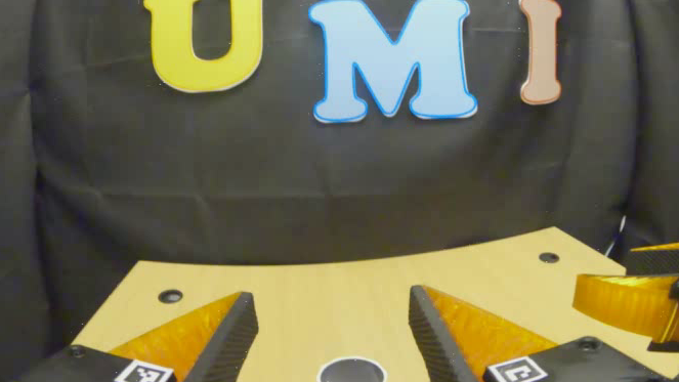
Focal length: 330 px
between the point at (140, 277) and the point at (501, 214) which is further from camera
The point at (501, 214)
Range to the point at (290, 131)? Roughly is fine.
739 millimetres
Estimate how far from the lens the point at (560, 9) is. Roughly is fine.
600 millimetres
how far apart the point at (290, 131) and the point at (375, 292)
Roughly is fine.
456 millimetres
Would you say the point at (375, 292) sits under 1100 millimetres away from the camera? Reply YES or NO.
YES
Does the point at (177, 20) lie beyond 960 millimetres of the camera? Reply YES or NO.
NO
